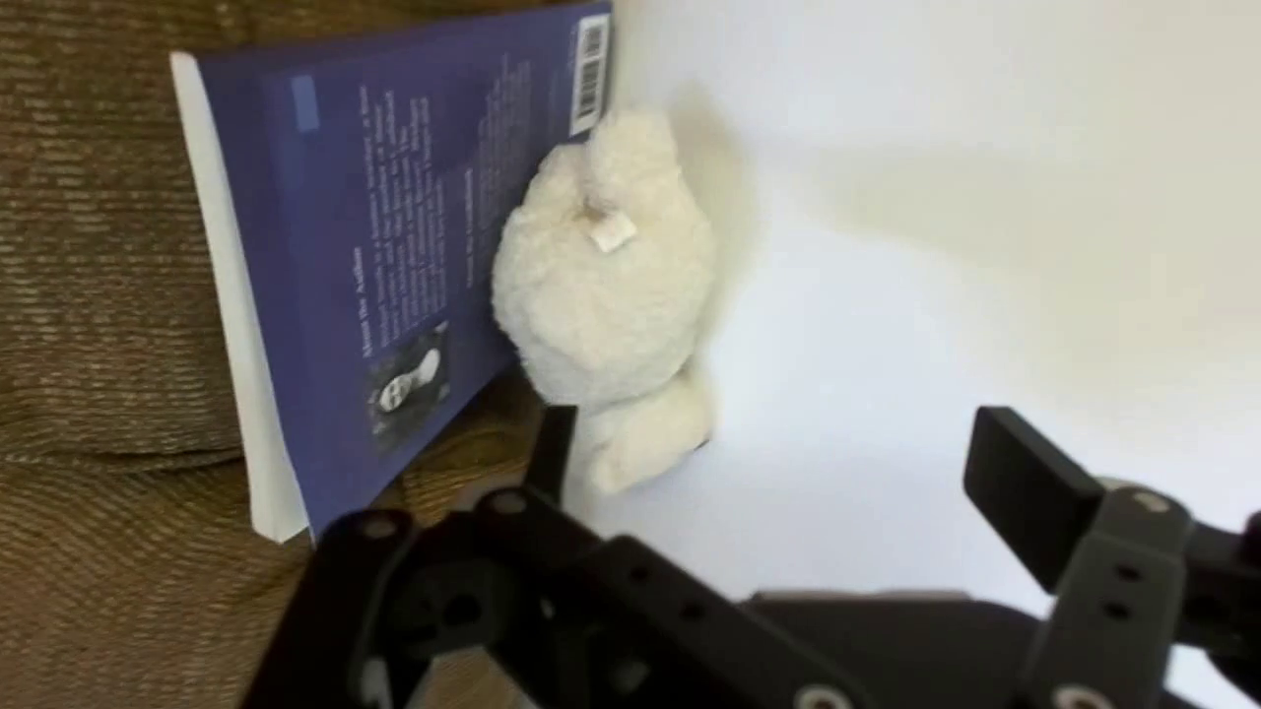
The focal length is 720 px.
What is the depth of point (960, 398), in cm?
29.6
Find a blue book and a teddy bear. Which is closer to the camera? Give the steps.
Blue book: pixel (369, 141), depth ≈ 22.1 cm
Teddy bear: pixel (606, 259), depth ≈ 29.4 cm
Depths: 22.1 < 29.4
Closer to the camera: blue book
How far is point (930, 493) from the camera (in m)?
0.309
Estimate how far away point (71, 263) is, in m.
0.215
